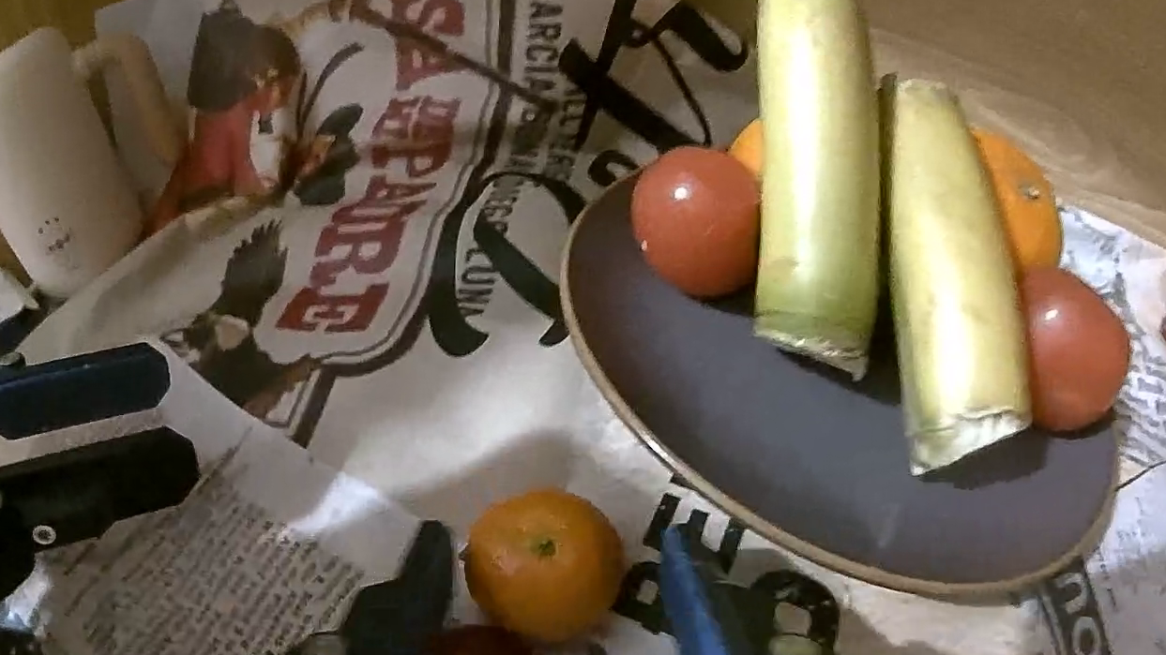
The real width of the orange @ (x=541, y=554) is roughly 34 millimeters.
